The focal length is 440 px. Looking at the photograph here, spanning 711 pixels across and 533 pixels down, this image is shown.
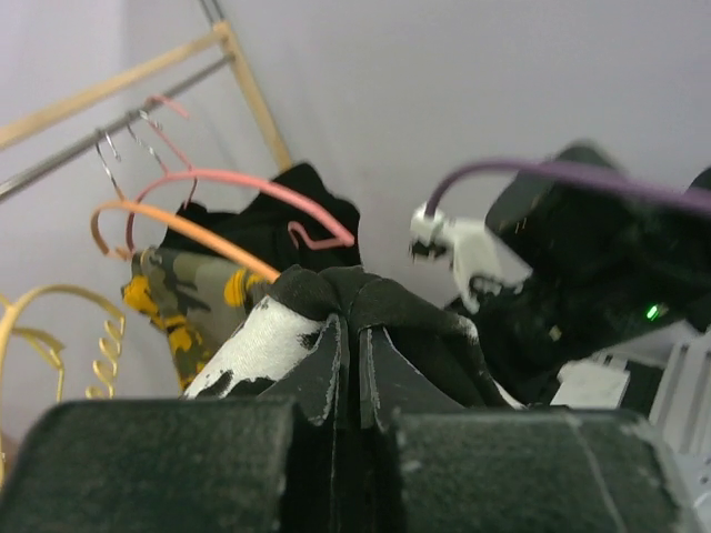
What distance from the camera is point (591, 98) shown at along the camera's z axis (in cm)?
50.3

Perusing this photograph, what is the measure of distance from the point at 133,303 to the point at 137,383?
0.31 m

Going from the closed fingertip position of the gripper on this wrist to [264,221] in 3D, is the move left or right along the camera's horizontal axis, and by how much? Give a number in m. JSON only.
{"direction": "left", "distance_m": 0.110}

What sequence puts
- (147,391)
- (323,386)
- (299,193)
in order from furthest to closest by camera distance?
(147,391) > (299,193) > (323,386)

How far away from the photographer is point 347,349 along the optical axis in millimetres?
109

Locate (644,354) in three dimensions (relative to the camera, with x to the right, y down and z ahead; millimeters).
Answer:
(440, 134, 669)

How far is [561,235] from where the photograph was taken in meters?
0.23

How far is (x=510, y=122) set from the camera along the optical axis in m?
0.58

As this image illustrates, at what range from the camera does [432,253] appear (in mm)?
320

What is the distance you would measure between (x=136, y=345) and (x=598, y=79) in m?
0.84

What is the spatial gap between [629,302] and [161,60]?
0.55 m

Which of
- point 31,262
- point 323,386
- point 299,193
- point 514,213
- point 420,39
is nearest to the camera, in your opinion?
point 323,386

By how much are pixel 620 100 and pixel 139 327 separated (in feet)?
2.74

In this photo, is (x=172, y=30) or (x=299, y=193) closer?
(x=299, y=193)

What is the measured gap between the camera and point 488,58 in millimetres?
545

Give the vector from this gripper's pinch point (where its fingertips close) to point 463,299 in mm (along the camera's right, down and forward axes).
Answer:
(76, 4, 167)

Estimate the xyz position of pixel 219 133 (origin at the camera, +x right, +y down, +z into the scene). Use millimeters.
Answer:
(-276, -261, 842)

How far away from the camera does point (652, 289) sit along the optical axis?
0.754ft

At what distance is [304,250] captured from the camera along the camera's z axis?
18.52 inches

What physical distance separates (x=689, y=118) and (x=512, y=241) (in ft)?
1.23

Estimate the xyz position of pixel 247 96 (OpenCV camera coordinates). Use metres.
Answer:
(-0.178, -0.269, 0.677)

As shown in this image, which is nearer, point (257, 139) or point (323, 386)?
point (323, 386)

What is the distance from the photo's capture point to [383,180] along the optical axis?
2.604ft

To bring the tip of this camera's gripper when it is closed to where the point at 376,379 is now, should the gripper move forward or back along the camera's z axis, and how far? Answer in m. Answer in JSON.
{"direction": "back", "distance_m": 0.061}

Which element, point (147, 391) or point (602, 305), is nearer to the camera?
point (602, 305)

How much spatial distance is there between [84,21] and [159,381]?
0.63 m

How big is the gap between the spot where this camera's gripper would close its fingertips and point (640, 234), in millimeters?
163
